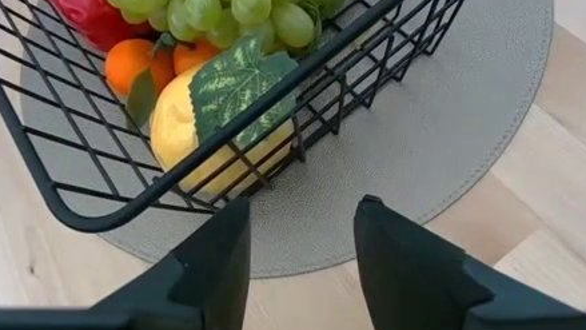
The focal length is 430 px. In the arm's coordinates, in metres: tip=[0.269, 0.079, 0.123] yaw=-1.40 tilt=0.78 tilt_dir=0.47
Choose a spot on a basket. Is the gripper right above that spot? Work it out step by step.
Basket: at (230, 74)
Going straight down, the gripper lands at: (358, 263)
Error right in the picture ≈ -0.042 m
Error up in the picture ≈ 0.071 m
Picture right, in the arm's axes = (cos(yaw), sin(yaw)) = (cos(-1.40), sin(-1.40)) = (0.170, -0.985)
Picture up, in the arm's axes = (-sin(yaw), cos(yaw)) = (0.985, 0.170)
Move = error right · picture right + error up · picture up = -0.042 · (0.170, -0.985) + 0.071 · (0.985, 0.170) = (0.063, 0.053) m
Target = tip + move = (0.269, 0.079) + (0.063, 0.053) = (0.332, 0.132) m
Distance to move = √(0.063² + 0.053²) = 0.082 m
Lined up (within 0.02 m)? 0.082 ≥ 0.02, so no
